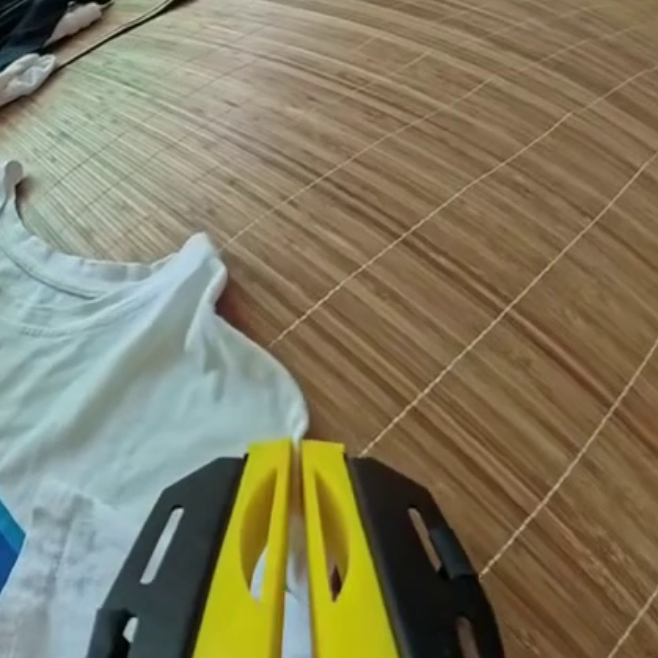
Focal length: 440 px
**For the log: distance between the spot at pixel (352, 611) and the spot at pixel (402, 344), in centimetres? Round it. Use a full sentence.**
The straight-line distance between the spot at pixel (352, 611) and the spot at pixel (402, 344) is 16 centimetres.

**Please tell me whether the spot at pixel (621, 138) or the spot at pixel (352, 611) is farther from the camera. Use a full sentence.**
Between the spot at pixel (621, 138) and the spot at pixel (352, 611), the more distant from the lens is the spot at pixel (621, 138).

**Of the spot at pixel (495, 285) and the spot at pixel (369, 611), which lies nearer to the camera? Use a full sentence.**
Comparing the spot at pixel (495, 285) and the spot at pixel (369, 611), the smaller distance from the camera belongs to the spot at pixel (369, 611).

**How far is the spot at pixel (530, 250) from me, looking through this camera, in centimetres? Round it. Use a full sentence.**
Looking through the camera, the spot at pixel (530, 250) is about 25 centimetres away.

